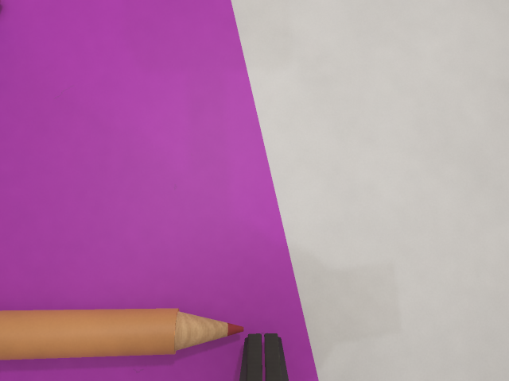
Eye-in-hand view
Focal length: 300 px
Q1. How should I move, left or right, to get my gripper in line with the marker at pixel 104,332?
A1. Left, I think.

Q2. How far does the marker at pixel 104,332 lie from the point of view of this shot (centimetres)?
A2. Close to 10.4 cm.

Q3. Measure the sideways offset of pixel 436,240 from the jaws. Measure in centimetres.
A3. I'd say 8.8 cm to the right.

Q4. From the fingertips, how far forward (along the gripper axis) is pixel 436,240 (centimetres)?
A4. 4.0 cm more.

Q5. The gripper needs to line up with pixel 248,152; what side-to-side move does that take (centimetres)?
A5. Roughly 0.7 cm to the left for pixel 248,152.

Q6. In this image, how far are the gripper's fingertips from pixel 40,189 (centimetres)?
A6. 11.4 cm in a straight line.

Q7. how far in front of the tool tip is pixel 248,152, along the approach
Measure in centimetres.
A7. Pixel 248,152: 4.8 cm.

